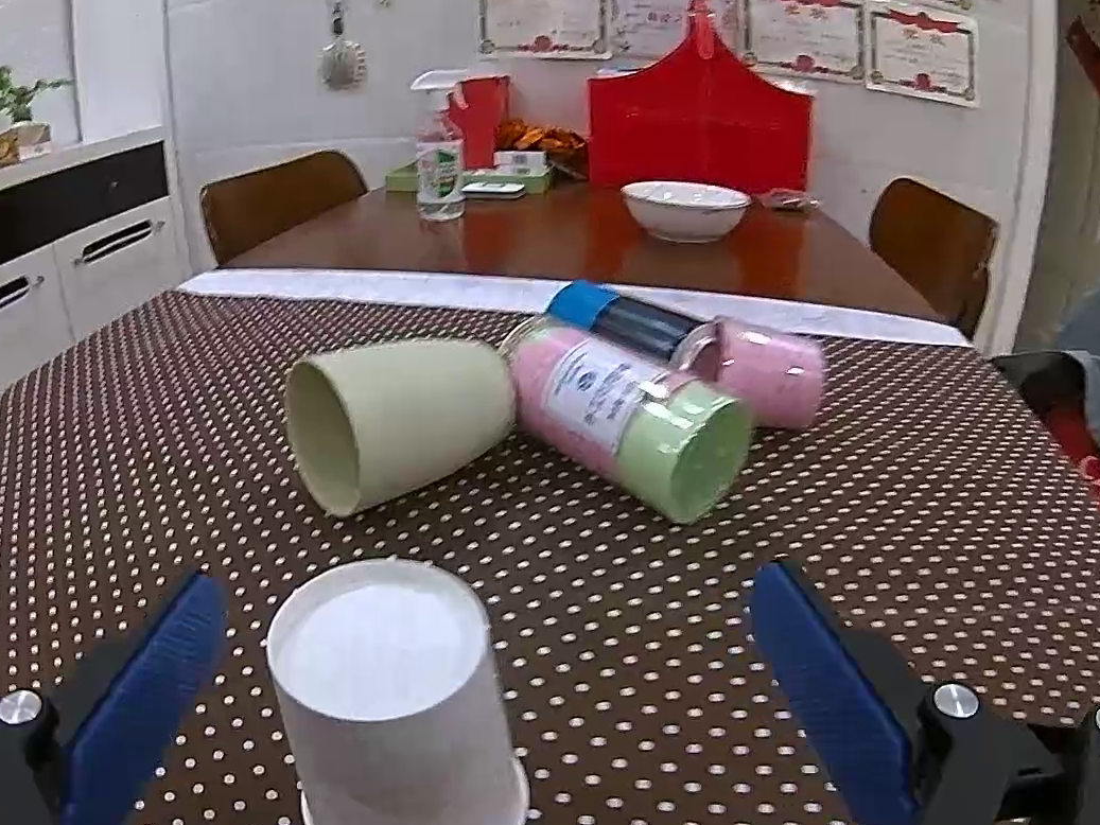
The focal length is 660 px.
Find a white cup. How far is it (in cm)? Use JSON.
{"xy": [395, 726], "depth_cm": 12.3}
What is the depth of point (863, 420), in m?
0.387
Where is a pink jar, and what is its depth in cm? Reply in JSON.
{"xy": [628, 418], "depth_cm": 29.8}
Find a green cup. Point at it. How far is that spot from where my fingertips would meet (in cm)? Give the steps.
Where the fingertips would meet: pixel (493, 563), depth ≈ 12.9 cm
Green cup: pixel (395, 418), depth ≈ 29.3 cm
Forward = object depth − fingertip depth = 29.3 − 12.9 = 16.4 cm
Right of the fingertips ≈ -4.3 cm
Down from the fingertips ≈ -2.1 cm
Total distance = √(forward² + right² + down²) = √(16.4² + (-4.3)² + (-2.1)²) = 17.1 cm
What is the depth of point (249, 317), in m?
0.576
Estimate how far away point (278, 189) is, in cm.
103.0
